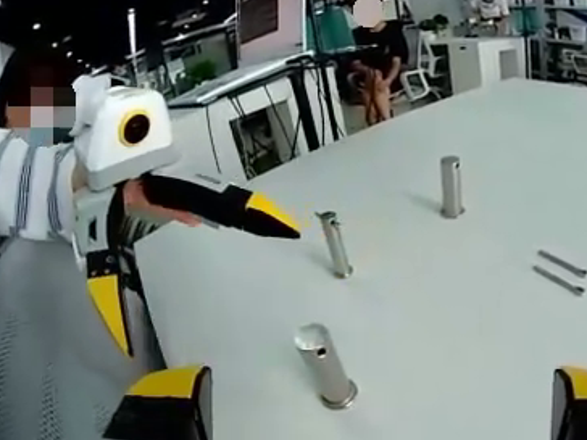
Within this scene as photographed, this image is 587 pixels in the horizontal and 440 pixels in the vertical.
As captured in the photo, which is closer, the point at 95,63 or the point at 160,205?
the point at 160,205

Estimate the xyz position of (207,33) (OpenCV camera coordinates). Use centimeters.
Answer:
(-149.1, -289.0, 472.9)

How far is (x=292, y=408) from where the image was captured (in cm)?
20.6

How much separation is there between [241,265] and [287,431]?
20.8cm

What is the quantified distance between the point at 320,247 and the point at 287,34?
0.524 meters

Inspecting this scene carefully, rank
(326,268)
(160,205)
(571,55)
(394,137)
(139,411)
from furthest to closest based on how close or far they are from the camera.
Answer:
(571,55), (394,137), (326,268), (160,205), (139,411)

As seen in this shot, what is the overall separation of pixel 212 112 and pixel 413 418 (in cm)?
210.0

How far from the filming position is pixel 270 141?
2709 millimetres

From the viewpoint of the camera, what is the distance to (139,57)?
4.506 meters

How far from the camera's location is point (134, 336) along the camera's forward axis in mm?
318

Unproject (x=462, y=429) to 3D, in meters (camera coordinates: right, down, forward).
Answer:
(0.091, 0.123, 0.154)

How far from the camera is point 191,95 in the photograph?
2.239 feet

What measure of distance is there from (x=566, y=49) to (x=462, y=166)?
15.281 feet

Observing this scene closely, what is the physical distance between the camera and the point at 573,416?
0.059 meters

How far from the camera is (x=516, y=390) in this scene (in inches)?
6.24

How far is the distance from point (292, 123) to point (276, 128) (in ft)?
0.928

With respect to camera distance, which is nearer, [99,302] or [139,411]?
[139,411]

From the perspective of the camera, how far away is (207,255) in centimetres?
41.4

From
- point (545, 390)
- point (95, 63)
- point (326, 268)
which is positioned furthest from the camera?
point (95, 63)

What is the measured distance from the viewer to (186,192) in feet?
0.886

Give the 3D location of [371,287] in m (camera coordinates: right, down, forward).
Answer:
(0.066, 0.058, 0.285)

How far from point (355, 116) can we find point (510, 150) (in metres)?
2.618

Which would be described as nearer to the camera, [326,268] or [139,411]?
[139,411]
